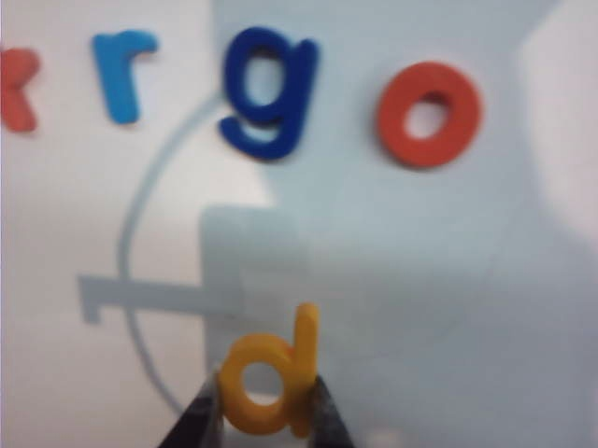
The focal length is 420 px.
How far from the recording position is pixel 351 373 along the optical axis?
0.13m

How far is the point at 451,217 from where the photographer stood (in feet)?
0.37

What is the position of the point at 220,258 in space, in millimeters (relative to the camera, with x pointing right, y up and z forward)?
(-25, -11, 128)

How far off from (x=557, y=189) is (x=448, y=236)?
28 millimetres

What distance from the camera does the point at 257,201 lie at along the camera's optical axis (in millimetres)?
121

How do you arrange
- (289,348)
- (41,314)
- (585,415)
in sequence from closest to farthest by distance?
1. (289,348)
2. (585,415)
3. (41,314)

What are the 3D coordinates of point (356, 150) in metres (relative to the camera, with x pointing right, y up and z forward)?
(0.014, 0.019, 0.112)

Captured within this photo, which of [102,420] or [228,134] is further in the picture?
[102,420]

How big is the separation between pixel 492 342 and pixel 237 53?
10.5 centimetres

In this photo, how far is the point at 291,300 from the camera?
0.422 ft

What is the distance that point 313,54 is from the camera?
0.10 m

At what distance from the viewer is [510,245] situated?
113 millimetres

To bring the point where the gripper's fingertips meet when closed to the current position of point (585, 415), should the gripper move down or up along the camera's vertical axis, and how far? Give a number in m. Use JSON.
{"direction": "down", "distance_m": 0.020}

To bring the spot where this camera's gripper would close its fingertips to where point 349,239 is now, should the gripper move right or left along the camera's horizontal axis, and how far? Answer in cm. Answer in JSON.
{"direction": "right", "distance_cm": 2.2}

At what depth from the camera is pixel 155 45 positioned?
0.11 metres

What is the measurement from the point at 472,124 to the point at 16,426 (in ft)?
0.64

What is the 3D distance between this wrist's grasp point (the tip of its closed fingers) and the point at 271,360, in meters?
0.006

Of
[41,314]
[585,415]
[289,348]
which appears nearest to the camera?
[289,348]

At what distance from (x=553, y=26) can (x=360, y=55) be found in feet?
0.14

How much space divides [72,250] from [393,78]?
110mm

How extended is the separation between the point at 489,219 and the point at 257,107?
6.7cm

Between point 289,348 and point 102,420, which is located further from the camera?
point 102,420

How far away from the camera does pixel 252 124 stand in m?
0.11

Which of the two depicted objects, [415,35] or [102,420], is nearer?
[415,35]

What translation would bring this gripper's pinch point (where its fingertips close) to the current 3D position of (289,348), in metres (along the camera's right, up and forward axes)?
(0.005, 0.007, 0.005)

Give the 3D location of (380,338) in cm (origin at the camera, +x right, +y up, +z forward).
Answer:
(2.3, -3.5, 12.8)

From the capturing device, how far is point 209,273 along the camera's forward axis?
13.1 centimetres
